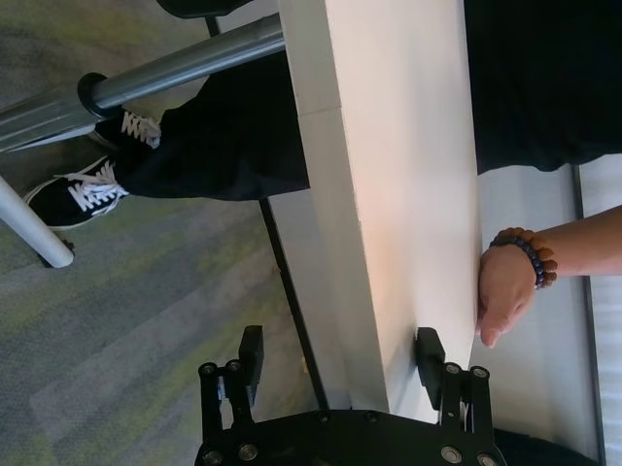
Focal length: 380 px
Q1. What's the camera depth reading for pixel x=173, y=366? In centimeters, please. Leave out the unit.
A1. 94

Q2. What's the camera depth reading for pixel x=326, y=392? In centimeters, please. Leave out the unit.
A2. 153

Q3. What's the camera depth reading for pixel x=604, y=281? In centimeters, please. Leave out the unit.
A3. 114

